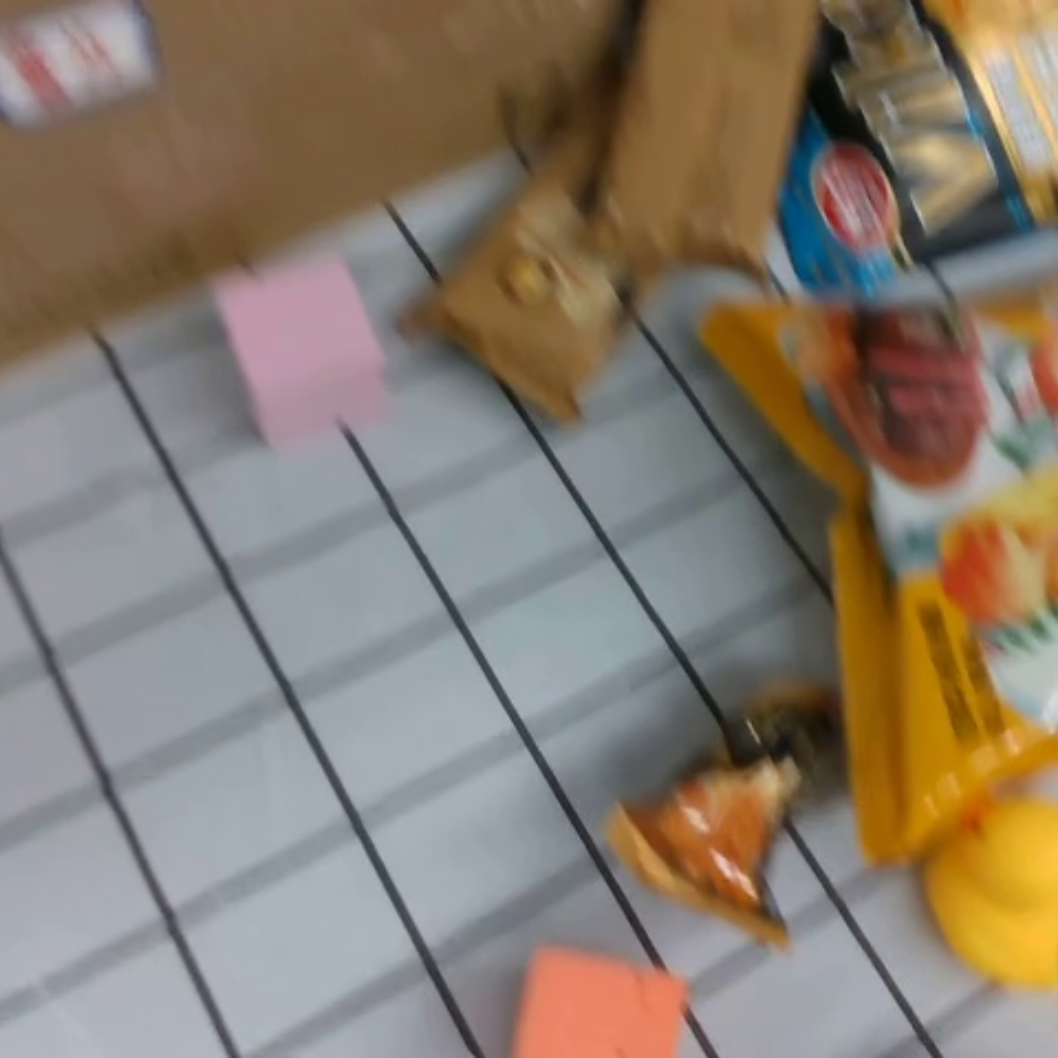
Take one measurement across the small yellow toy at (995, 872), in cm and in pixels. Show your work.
True span ≈ 4.5 cm
Edges: (985, 977), (1003, 799)
Apparent span = √((1003 − 985)² + (977 − 799)²) = 179 px
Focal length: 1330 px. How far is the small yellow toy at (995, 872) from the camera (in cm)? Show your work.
Depth = focal length × true span / apparent span = 1330 × 4.5 / 179 = 33.4 cm
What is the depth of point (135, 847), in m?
0.34
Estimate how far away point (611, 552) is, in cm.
39.0
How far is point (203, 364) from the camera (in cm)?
40.8
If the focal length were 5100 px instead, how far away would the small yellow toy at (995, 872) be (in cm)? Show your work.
Depth = focal length × true span / apparent span = 5100 × 4.5 / 179 = 128.2 cm
